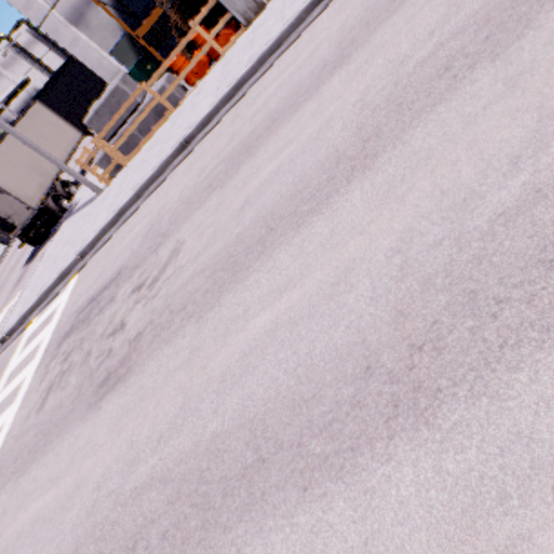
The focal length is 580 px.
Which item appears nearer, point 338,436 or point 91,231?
point 338,436

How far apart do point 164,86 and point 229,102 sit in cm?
549

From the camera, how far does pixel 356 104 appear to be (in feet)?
27.4

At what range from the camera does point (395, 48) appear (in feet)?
27.7

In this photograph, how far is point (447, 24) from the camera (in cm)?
748

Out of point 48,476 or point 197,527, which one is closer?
point 197,527

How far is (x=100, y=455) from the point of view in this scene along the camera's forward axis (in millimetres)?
8199

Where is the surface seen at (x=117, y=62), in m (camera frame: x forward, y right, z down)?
(27.12, -6.73, -9.25)

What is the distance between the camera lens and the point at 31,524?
8727 millimetres

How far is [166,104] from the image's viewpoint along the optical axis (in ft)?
64.5

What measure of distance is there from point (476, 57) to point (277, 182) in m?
3.63

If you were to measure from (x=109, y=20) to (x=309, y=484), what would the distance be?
25.9 meters

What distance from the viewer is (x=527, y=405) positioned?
3276 mm

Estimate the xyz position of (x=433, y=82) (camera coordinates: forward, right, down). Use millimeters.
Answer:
(6823, 1881, -2288)

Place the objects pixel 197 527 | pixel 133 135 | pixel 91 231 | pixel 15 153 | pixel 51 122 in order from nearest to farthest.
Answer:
1. pixel 197 527
2. pixel 91 231
3. pixel 133 135
4. pixel 15 153
5. pixel 51 122

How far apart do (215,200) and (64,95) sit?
26154mm

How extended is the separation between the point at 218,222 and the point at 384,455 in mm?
6754

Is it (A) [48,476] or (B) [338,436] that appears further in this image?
(A) [48,476]

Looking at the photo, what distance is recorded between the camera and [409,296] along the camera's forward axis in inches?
189

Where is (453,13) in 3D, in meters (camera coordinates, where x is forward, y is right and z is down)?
(7.54, 2.34, -3.43)

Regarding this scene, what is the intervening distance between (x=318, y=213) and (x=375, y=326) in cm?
257

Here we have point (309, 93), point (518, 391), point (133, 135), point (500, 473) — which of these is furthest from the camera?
point (133, 135)

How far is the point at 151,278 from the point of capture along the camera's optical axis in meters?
11.4
